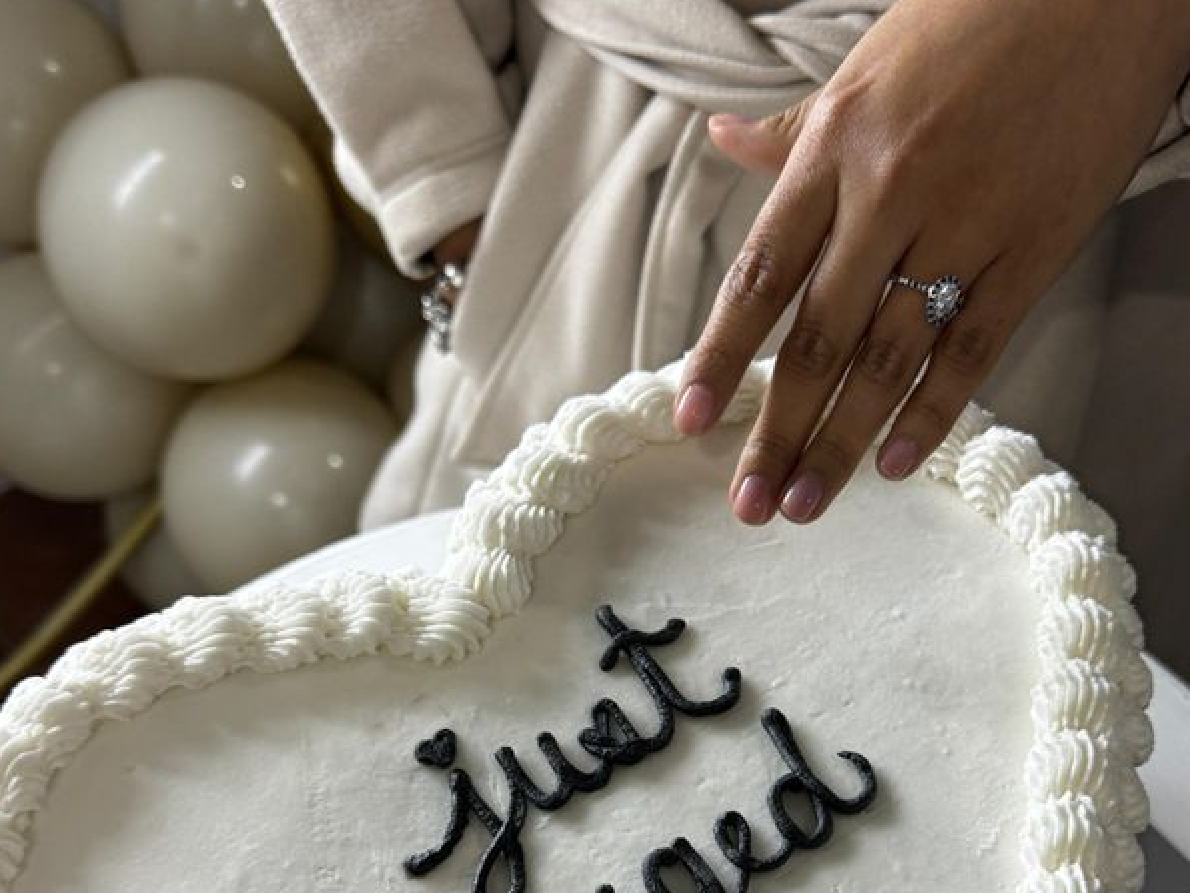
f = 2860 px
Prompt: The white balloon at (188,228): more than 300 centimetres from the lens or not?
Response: No.

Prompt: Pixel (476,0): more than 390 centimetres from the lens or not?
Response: No.

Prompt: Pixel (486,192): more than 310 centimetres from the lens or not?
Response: No.

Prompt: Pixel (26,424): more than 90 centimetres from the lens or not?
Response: Yes.

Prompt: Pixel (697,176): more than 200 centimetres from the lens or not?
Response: No.

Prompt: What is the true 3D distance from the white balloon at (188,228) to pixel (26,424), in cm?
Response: 26.7

